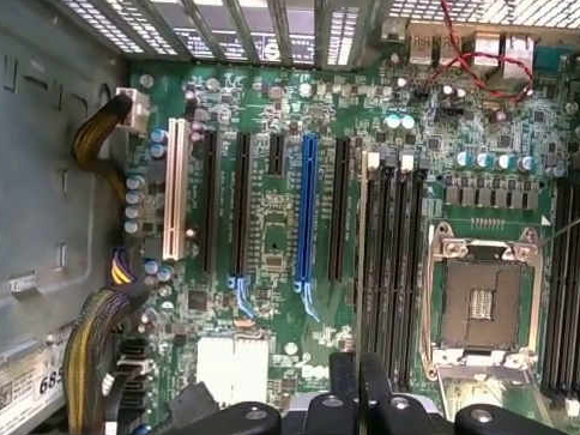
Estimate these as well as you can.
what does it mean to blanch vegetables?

boil them briefly, then cool them in ice water

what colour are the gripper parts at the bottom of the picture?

they're black.

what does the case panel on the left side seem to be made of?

it looks like grey sheet metal.

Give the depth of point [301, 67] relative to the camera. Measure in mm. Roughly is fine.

299

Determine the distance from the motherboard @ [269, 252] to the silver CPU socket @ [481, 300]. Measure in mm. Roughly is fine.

140

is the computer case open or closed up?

it's open, with the insides showing.

